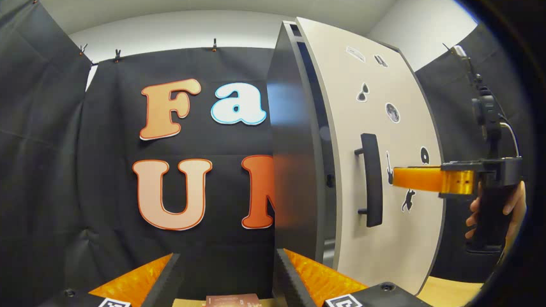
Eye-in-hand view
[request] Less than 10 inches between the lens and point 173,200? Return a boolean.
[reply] false
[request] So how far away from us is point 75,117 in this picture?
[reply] 21.4 inches
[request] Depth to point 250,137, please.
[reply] 30.0 inches
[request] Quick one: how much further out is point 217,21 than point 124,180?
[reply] 37.6 inches
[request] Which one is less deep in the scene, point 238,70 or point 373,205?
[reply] point 373,205
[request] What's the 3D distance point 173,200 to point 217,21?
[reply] 77.4 inches
